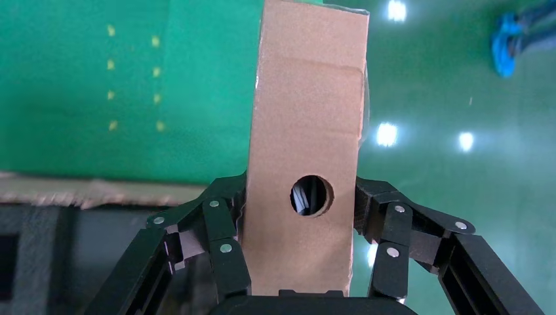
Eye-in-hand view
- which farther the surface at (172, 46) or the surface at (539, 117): the surface at (539, 117)
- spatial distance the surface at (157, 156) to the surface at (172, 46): 20.7 cm
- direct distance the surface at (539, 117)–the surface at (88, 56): 116.4 cm
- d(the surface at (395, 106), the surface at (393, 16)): 21.6 cm
